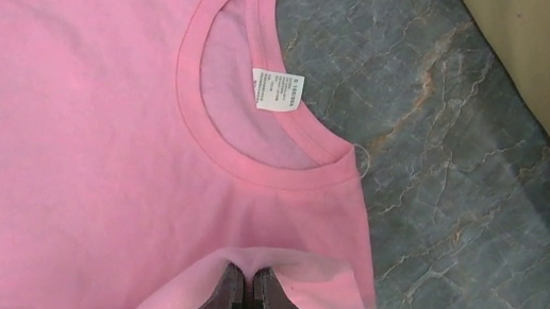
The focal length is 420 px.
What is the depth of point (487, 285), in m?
0.295
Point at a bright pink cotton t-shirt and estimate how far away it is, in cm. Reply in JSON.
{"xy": [102, 164], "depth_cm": 32.6}
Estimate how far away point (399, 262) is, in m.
0.301
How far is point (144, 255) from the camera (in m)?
0.314
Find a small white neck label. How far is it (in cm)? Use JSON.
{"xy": [277, 89], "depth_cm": 31.9}
